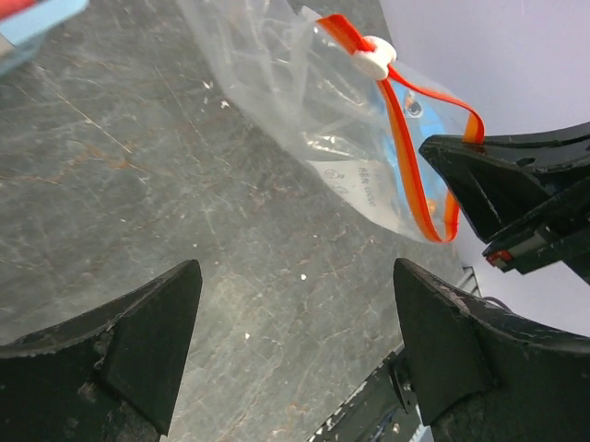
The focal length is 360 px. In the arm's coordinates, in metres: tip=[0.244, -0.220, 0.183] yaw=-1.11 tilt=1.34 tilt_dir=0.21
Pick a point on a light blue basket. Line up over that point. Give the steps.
Light blue basket: pixel (23, 31)
Going straight down, the gripper lands at: (129, 305)
Offset right in the picture: about -0.103 m
Offset up in the picture: about 0.116 m
Picture right, in the arm's axes = (cos(yaw), sin(yaw)) = (cos(-1.11), sin(-1.11)) = (0.445, -0.896)
Picture up, in the arm's axes = (-sin(yaw), cos(yaw)) = (0.896, 0.445)
Move = offset right * picture right + offset up * picture up = -0.103 * (0.445, -0.896) + 0.116 * (0.896, 0.445) = (0.058, 0.144) m
Goal = tip + move = (0.244, -0.220) + (0.058, 0.144) = (0.302, -0.076) m
Length of the move = sqrt(0.058^2 + 0.144^2) = 0.155 m
Lined up before moving (within 0.02 m)? 0.155 >= 0.02, so no
